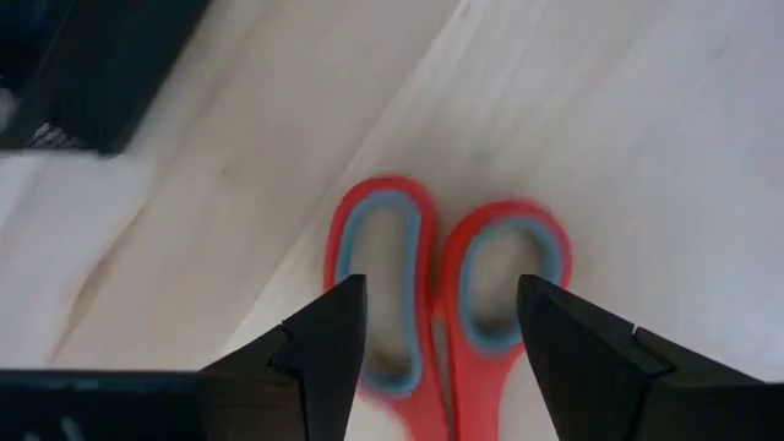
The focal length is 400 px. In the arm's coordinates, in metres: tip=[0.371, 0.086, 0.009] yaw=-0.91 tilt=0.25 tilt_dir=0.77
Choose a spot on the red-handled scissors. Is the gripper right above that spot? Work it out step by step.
Red-handled scissors: at (447, 294)
Going straight down, the gripper lands at: (429, 282)
Offset right in the image ≈ 0.006 m
Offset up in the image ≈ -0.004 m
Image right, in the arm's axes = (cos(yaw), sin(yaw)) = (cos(-0.91), sin(-0.91)) = (0.614, -0.790)
Image up, in the arm's axes = (-sin(yaw), cos(yaw)) = (0.790, 0.614)
Move = offset right × image right + offset up × image up = 0.006 × (0.614, -0.790) + (-0.004) × (0.790, 0.614) = (0.001, -0.007) m
Goal = tip + move = (0.371, 0.086) + (0.001, -0.007) = (0.372, 0.079) m
Distance to move = √(0.001² + (-0.007)²) = 0.007 m
Lined up (within 0.02 m)? 0.007 < 0.02, so yes
